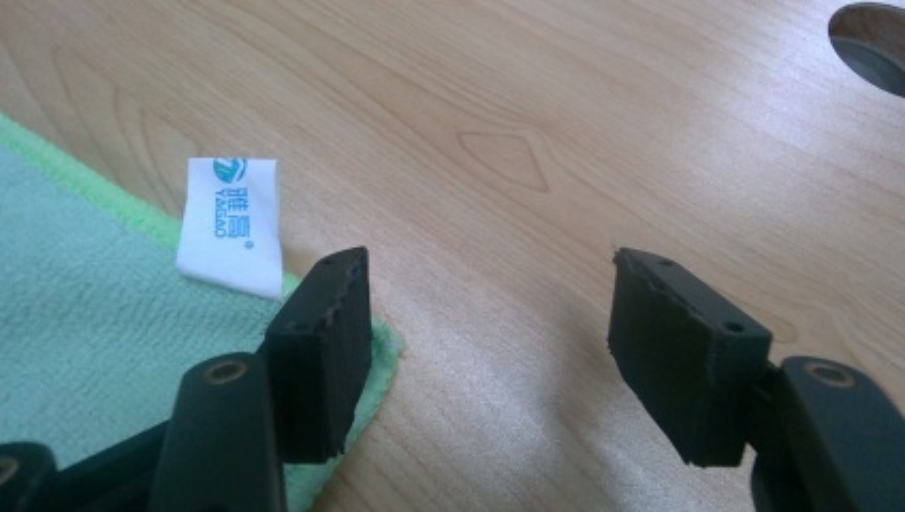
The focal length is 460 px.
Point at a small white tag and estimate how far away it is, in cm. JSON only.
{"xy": [231, 257], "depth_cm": 10.9}
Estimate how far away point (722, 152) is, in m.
0.143
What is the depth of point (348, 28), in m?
0.154
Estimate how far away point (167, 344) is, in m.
0.103
